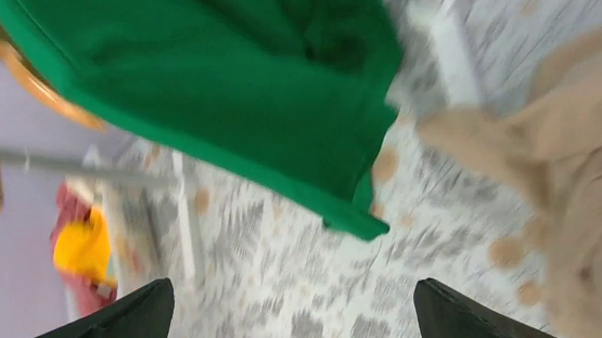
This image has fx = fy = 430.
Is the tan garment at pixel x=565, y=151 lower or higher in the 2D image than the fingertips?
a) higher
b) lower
a)

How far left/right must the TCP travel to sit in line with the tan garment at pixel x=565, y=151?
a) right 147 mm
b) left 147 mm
a)

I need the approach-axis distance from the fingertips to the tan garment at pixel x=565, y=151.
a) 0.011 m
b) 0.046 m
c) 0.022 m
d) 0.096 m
d)

